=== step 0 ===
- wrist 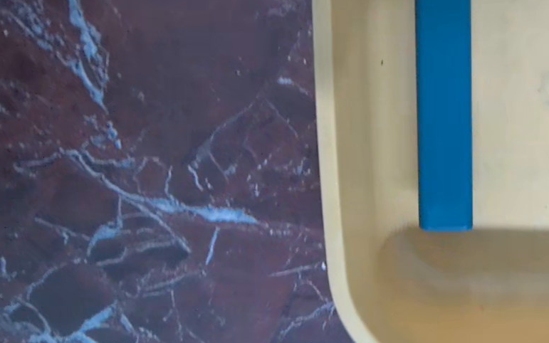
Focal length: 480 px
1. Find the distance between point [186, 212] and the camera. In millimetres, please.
about 308 mm
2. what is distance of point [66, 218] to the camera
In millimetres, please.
about 334 mm
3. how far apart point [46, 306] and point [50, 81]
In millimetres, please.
about 125 mm
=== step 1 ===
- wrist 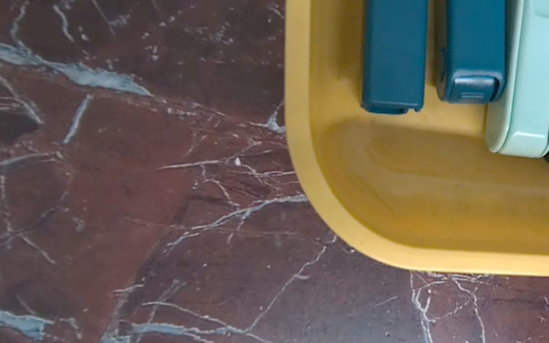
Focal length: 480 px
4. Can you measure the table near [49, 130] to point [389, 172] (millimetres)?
about 145 mm
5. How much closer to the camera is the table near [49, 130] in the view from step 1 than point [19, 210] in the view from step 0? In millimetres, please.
99 mm
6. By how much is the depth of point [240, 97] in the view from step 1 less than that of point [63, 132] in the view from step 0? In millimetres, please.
91 mm
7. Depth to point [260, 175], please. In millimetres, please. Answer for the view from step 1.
about 239 mm
